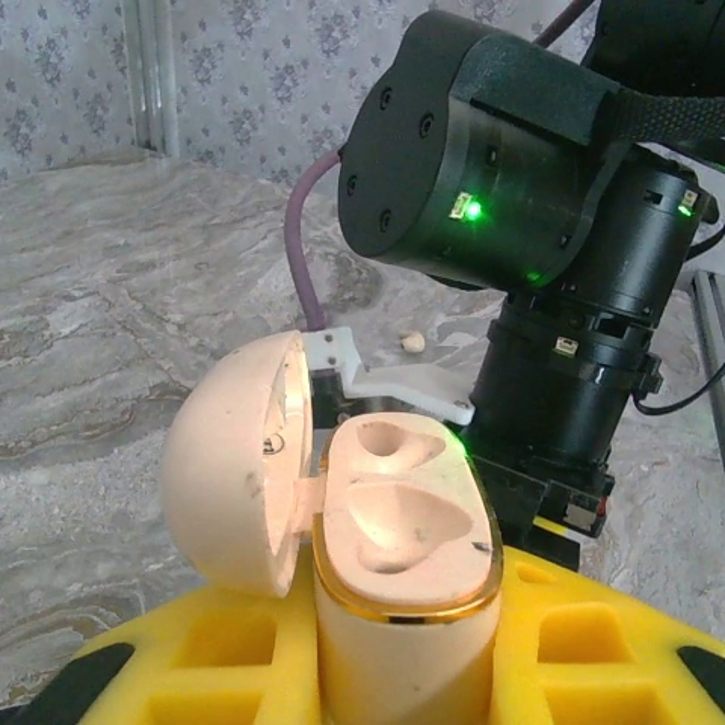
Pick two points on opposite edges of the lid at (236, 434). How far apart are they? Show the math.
Actual span: about 3.0 cm
Edges: (233, 588), (238, 350)
Span in pixels = sqrt((238 - 233)^2 + (588 - 350)^2) = 238 px
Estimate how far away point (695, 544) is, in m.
0.34
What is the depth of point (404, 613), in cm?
5.8
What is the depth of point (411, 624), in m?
0.06
